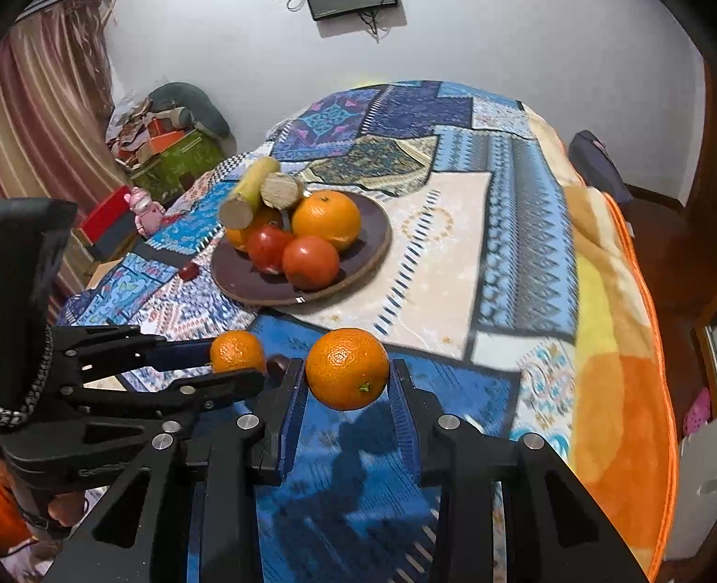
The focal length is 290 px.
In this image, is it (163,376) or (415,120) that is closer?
(163,376)

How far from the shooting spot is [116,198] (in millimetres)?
781

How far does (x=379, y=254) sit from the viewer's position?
256 millimetres

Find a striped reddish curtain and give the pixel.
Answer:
[42, 106]

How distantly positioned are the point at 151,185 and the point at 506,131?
1.732m

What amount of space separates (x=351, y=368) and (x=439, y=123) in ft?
1.646

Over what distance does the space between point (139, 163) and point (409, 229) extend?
1.667m

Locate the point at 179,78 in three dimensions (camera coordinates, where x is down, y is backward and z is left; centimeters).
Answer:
(-132.6, -113.9, 106.8)

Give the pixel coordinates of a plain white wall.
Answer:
(515,40)

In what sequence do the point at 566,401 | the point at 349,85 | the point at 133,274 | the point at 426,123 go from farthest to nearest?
1. the point at 349,85
2. the point at 426,123
3. the point at 133,274
4. the point at 566,401

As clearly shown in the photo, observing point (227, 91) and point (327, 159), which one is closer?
point (327, 159)

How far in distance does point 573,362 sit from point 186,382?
9.31 inches

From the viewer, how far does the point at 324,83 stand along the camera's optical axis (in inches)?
46.16

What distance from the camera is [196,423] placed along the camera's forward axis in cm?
9.6

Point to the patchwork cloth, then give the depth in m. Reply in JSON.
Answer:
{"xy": [506, 186], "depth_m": 0.275}

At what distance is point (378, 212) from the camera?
30.2cm

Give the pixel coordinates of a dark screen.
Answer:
[350,1]

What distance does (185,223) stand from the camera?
42.5cm

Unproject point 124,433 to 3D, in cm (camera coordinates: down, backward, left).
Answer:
(5.0, -6.8, 8.3)

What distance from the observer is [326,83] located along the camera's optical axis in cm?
116.8

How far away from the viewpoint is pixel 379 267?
10.33 inches
